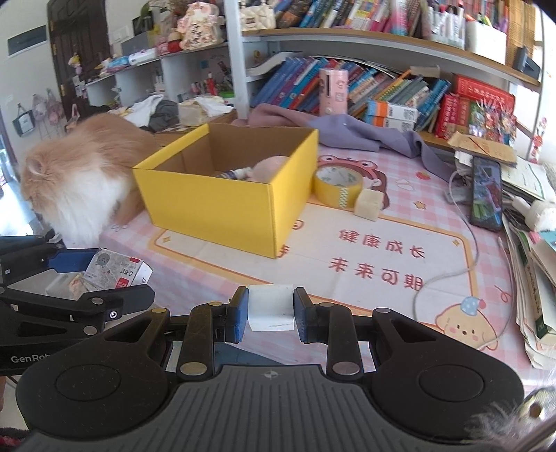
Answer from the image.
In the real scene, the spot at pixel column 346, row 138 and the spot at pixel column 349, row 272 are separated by 422mm, point to point.
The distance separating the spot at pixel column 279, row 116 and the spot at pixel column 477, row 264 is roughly 619mm.
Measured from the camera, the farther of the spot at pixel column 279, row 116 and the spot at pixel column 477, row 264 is the spot at pixel column 279, row 116.
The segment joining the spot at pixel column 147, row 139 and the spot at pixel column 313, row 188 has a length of 375mm.
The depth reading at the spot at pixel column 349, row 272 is 333mm.
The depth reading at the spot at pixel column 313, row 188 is 478mm.
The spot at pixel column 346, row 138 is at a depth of 621mm.
